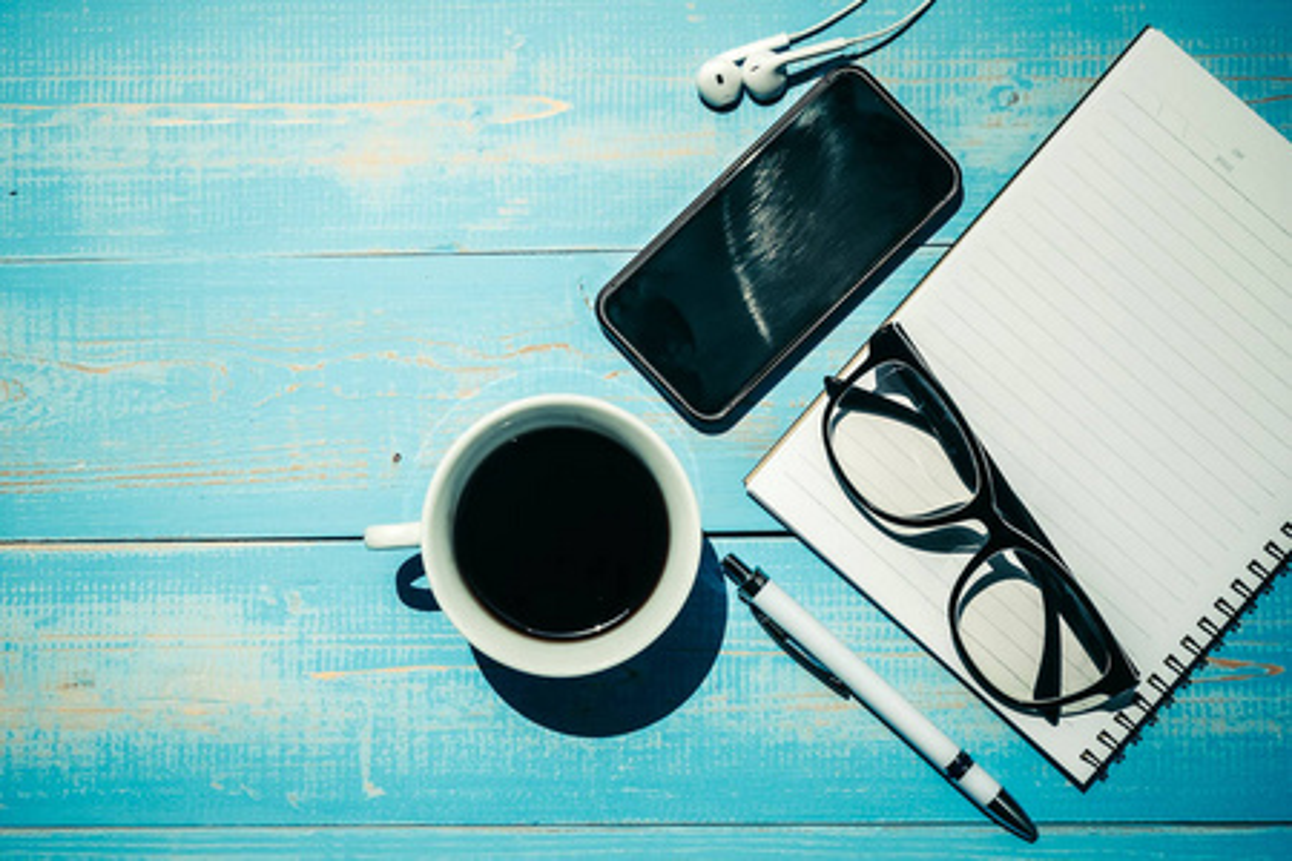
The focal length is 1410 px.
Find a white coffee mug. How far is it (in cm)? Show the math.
Position in the image: (492, 624)
Opposite edges: (371, 526), (699, 558)
Span in the image = sqrt((699 - 371)^2 + (558 - 526)^2) = 330 px
Physical span ≈ 10.2 cm
Distance from the camera = focal length * physical span / span in the image = 1410 * 10.2 / 330 = 43.6 cm
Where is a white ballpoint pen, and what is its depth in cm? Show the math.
Position in the image: (874, 695)
Opposite edges: (724, 563), (1035, 836)
Span in the image = sqrt((1035 - 724)^2 + (836 - 563)^2) = 414 px
Physical span ≈ 13.9 cm
Distance from the camera = focal length * physical span / span in the image = 1410 * 13.9 / 414 = 47.3 cm
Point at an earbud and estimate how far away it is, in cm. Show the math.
Position in the image: (773, 70)
Opposite edges: (745, 87), (848, 41)
Span in the image = sqrt((848 - 745)^2 + (87 - 41)^2) = 113 px
Physical span ≈ 3.9 cm
Distance from the camera = focal length * physical span / span in the image = 1410 * 3.9 / 113 = 48.7 cm
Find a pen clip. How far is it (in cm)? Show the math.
Position in the image: (799, 655)
Opposite edges: (750, 609), (848, 698)
Span in the image = sqrt((848 - 750)^2 + (698 - 609)^2) = 132 px
Physical span ≈ 4.5 cm
Distance from the camera = focal length * physical span / span in the image = 1410 * 4.5 / 132 = 48.1 cm
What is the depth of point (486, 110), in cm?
49.4
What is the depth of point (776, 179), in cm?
48.0
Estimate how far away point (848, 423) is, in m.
0.479
